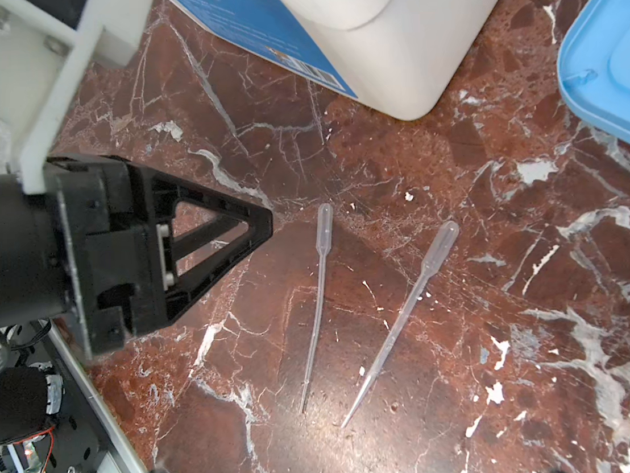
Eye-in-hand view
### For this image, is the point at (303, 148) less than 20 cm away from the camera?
No

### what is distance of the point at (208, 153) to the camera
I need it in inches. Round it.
Maybe 15 in.

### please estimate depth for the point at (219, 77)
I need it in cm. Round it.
Its depth is about 39 cm.

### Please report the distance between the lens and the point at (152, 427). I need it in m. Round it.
0.33 m, roughly.

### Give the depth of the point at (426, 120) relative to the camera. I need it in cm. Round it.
27 cm or so.

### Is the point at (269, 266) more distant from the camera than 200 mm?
Yes

